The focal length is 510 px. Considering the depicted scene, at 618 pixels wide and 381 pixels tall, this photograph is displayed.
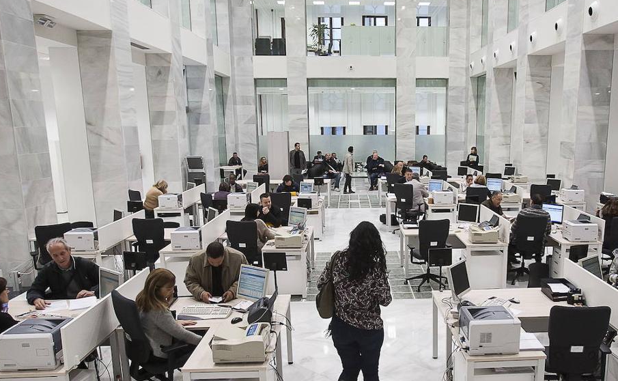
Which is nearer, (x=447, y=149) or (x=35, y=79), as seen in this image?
(x=35, y=79)

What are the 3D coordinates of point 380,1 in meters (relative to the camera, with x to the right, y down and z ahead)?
(2.92, -7.69, 21.09)

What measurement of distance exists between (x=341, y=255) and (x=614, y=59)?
1070 cm

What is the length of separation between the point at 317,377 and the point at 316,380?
0.25 feet

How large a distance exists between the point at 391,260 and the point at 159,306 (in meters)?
5.93

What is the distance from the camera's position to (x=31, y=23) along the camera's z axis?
8.39 metres

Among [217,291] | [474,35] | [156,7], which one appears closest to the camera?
[217,291]

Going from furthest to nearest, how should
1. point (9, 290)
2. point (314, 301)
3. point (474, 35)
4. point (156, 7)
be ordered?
point (474, 35) → point (156, 7) → point (314, 301) → point (9, 290)

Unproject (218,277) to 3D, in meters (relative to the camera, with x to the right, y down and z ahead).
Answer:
(-0.96, 0.93, 5.54)

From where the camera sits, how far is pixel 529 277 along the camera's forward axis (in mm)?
7511

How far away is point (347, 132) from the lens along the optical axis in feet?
72.6

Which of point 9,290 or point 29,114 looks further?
point 29,114

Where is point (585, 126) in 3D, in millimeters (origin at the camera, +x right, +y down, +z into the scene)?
(6492, -1503, 11651)

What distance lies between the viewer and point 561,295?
5.10 metres

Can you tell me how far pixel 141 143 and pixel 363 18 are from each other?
11009 mm

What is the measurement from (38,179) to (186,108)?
29.5ft

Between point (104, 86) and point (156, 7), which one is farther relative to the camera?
point (156, 7)

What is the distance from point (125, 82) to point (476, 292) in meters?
9.19

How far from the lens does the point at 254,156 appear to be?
21218 mm

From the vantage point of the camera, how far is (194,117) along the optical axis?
55.9 feet

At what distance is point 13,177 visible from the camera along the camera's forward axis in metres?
7.94

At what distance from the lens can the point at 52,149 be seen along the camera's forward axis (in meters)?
14.4

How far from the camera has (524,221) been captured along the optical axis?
777cm
